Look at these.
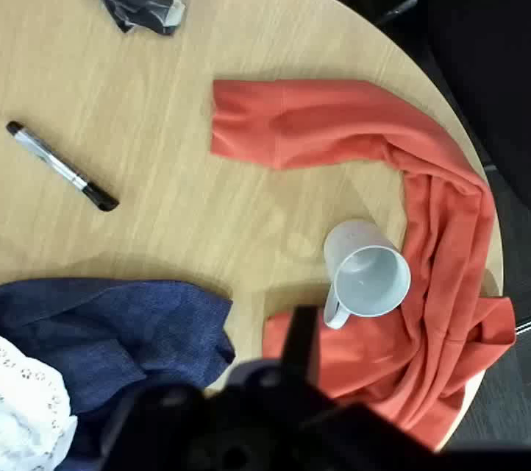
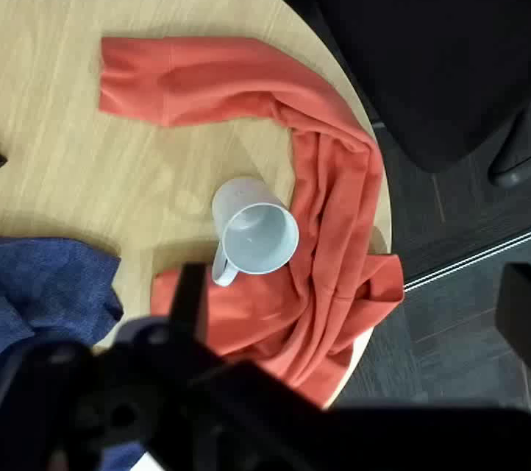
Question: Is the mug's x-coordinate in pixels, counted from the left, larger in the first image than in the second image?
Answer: yes

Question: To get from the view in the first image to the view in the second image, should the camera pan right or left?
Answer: right

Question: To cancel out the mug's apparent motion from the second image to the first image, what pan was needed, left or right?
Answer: right

